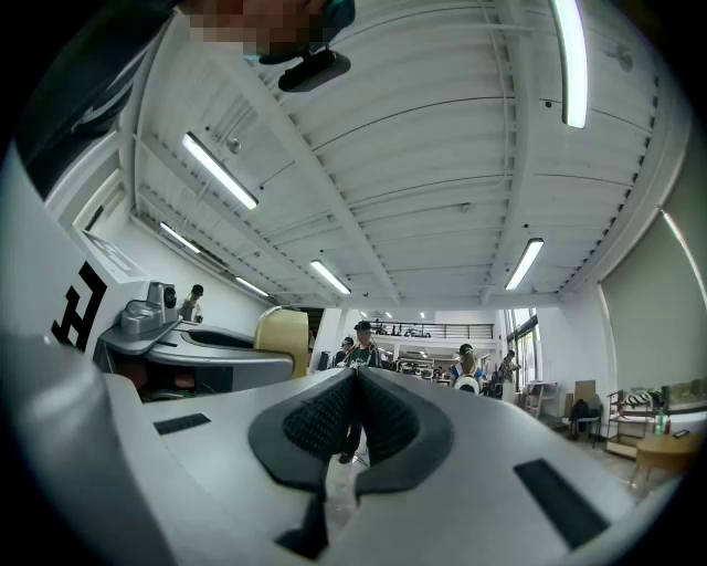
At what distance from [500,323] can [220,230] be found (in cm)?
895.0

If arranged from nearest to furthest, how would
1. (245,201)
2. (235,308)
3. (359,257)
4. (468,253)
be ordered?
(245,201), (468,253), (359,257), (235,308)

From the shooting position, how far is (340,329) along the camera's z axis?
15.001ft

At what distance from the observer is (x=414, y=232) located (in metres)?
2.226

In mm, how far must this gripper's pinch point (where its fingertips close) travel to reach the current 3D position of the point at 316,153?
2032

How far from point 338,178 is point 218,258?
4.861m

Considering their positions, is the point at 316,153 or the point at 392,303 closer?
the point at 316,153

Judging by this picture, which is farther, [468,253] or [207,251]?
[207,251]

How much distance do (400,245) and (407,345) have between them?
450.8 centimetres

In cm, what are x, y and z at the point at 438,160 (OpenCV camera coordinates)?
(80.1, -120.3, 130.9)

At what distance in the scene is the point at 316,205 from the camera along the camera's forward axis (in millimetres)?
2136

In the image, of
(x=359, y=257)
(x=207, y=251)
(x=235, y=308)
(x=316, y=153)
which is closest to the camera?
(x=316, y=153)

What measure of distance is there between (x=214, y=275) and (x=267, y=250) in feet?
9.395

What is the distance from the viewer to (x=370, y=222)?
88.19 inches

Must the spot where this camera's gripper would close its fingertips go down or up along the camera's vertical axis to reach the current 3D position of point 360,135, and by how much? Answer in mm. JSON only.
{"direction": "up", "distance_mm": 1452}

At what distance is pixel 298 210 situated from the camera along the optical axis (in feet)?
7.461

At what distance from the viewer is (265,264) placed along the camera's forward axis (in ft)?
13.354

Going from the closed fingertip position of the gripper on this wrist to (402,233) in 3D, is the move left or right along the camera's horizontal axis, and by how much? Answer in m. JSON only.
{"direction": "right", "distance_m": 0.684}

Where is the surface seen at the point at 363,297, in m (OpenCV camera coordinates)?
(0.234, 0.386, 4.684)

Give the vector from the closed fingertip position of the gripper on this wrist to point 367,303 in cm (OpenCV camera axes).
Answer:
(32.9, 47.9, 448.4)

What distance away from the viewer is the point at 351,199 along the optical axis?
77.11 inches

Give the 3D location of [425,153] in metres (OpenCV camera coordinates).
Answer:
(0.669, -1.253, 1.281)

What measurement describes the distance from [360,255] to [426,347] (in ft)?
15.316

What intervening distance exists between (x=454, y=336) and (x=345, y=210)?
5.791 meters

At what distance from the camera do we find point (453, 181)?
1445 mm

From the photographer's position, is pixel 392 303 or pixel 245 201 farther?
pixel 392 303

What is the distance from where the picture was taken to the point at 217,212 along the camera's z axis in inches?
90.83
